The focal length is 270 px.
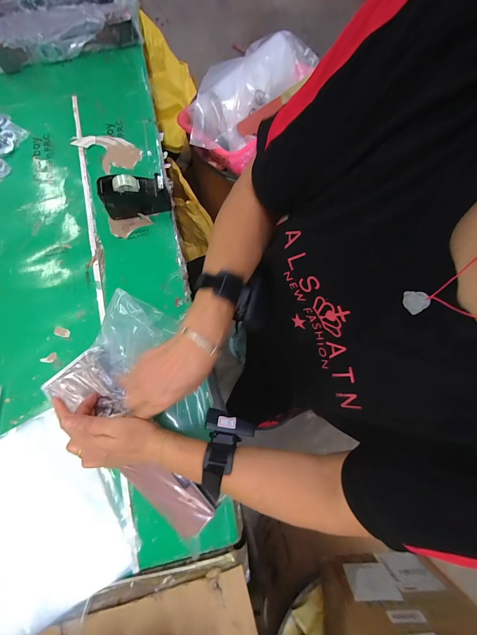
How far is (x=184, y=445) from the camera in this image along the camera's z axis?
0.349 metres

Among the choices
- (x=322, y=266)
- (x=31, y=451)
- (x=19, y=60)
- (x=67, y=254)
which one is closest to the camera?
(x=322, y=266)

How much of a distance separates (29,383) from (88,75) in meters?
0.636

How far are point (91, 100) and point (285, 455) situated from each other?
2.497ft

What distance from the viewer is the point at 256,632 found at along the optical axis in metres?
0.380

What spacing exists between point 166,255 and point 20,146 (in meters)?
0.372

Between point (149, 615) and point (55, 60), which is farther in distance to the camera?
point (55, 60)

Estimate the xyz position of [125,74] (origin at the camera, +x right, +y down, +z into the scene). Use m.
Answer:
(-0.242, -0.518, 0.578)

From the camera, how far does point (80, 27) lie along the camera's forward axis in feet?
1.750

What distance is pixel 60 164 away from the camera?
53.0 centimetres

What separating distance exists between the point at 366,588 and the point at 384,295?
48.7cm

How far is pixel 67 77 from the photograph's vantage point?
1.856ft

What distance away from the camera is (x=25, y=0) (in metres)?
0.522

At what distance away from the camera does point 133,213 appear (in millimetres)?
511

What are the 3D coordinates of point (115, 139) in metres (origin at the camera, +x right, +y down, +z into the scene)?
(-0.246, -0.358, 0.545)

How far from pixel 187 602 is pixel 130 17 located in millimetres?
1039

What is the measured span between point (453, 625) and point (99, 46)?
1.162m

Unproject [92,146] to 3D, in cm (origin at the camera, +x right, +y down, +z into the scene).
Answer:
(-28.9, -33.7, 53.6)

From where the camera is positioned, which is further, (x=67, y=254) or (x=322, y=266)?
(x=67, y=254)

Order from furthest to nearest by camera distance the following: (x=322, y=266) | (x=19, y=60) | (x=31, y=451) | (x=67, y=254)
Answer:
(x=19, y=60)
(x=67, y=254)
(x=31, y=451)
(x=322, y=266)

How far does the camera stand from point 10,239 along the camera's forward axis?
1.643 ft

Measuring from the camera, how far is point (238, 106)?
0.665m

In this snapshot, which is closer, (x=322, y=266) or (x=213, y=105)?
(x=322, y=266)
